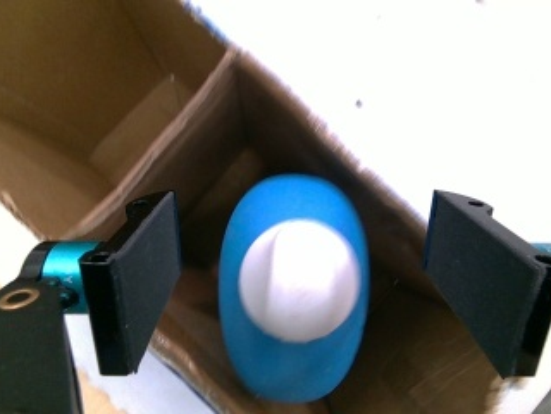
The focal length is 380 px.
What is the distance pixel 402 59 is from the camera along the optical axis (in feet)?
1.026

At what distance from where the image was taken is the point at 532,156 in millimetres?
307

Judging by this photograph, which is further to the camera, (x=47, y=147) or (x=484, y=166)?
(x=484, y=166)

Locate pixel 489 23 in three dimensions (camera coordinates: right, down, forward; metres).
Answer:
(0.182, -0.156, 0.317)

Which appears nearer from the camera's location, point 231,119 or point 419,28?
point 231,119

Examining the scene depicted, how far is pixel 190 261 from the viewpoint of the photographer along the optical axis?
0.959 ft

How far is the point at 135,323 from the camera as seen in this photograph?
7.6cm

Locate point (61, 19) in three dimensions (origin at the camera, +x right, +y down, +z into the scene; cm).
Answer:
(-10.8, -9.4, 18.5)

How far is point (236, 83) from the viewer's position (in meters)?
0.160

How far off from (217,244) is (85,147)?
0.123 m

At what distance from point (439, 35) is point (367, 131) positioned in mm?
105

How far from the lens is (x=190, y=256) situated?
0.293m

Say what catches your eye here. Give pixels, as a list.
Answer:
- white cap (298, 278)

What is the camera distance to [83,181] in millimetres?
229

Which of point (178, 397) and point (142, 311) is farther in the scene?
point (178, 397)

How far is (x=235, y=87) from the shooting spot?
162 millimetres

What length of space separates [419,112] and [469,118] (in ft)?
0.137

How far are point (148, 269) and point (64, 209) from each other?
10.4 cm
